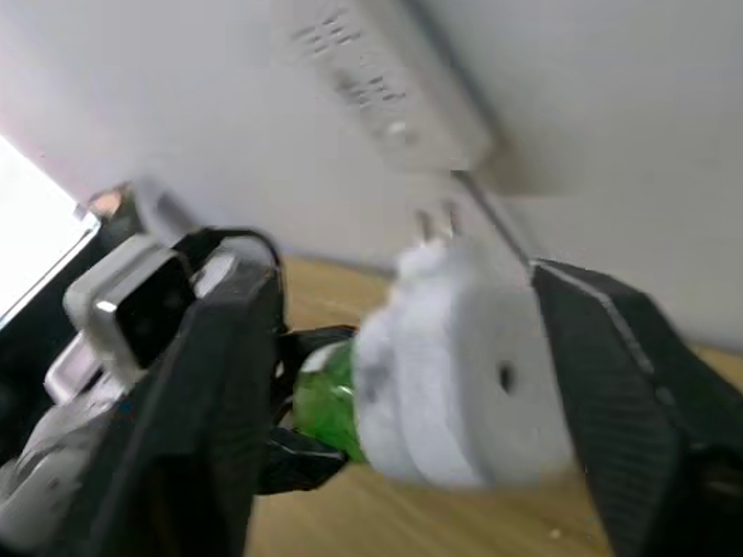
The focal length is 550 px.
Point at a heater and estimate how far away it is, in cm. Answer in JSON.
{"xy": [473, 380], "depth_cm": 11.8}
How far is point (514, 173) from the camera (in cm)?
36.6
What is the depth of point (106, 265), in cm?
23.2
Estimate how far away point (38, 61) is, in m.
0.81
